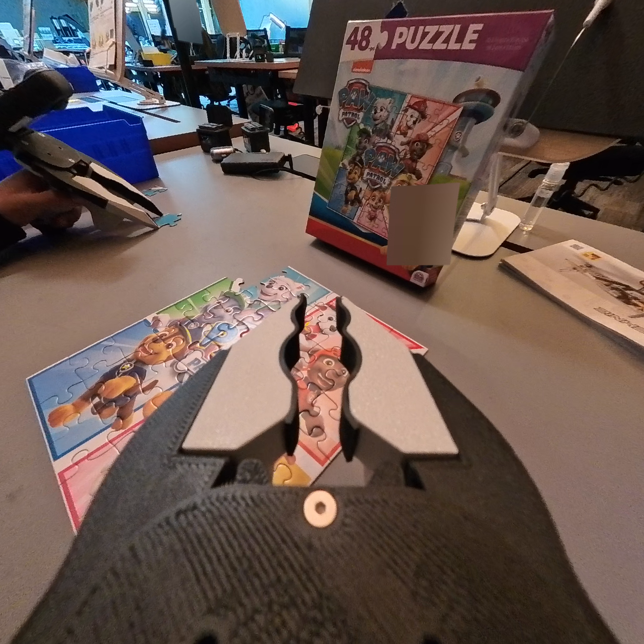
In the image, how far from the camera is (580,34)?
21.4cm

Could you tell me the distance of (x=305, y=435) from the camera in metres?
0.195

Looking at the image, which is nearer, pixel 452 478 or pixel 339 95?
pixel 452 478

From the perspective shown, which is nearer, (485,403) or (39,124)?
(485,403)

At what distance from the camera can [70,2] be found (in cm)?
403.0

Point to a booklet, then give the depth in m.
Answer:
(575, 289), 0.296 m

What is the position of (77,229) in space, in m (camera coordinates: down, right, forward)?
(-0.142, -0.376, 0.415)

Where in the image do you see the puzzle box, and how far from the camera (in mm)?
(400, 139), 265 mm

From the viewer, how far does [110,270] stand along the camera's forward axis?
0.339 metres

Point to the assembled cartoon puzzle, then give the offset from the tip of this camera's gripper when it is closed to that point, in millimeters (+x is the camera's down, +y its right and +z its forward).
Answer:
(139,348), offset (39, -170, 99)

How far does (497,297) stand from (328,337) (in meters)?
0.195

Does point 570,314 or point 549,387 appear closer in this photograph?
point 549,387

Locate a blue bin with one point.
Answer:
(104, 139)

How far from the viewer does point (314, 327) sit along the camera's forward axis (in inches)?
10.58

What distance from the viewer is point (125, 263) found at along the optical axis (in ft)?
1.147

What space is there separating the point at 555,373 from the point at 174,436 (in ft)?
0.933

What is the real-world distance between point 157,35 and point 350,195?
5806 millimetres

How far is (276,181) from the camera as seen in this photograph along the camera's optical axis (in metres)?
0.546

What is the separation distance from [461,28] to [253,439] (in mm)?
328

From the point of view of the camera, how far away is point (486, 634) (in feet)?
0.122

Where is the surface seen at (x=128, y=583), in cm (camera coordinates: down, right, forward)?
(4.0, -2.9, 4.1)
